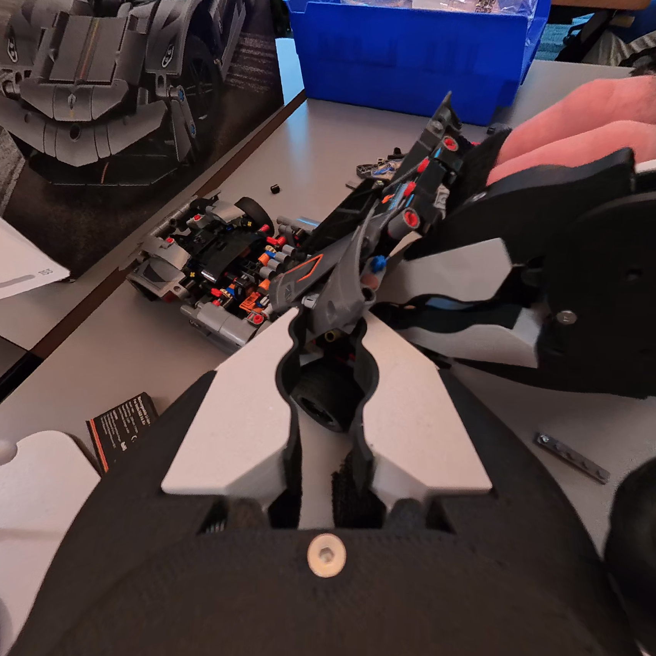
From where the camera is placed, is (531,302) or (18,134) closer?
(531,302)

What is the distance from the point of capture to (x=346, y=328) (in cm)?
11.8

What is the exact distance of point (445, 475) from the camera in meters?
0.063

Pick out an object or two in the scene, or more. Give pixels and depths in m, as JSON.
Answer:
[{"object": "grey worktop", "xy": [311, 147], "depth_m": 0.404}]

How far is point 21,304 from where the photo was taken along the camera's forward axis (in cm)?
29.0

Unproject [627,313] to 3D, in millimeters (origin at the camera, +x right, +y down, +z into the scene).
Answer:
(89, -4, 92)

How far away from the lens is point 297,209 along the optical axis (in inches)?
13.34

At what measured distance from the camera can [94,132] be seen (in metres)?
0.274

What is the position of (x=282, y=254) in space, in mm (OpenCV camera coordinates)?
(-34, -55, 237)

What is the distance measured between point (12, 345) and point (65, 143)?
0.570 ft

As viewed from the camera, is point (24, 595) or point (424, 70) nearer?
point (24, 595)

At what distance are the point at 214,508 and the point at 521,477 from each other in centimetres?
6.3

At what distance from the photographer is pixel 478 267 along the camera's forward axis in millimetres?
115

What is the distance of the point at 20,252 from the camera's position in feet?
0.444

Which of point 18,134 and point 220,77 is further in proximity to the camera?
point 220,77

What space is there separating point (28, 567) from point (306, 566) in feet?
0.765

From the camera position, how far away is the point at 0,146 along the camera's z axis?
227mm

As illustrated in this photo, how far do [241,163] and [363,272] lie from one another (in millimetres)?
362
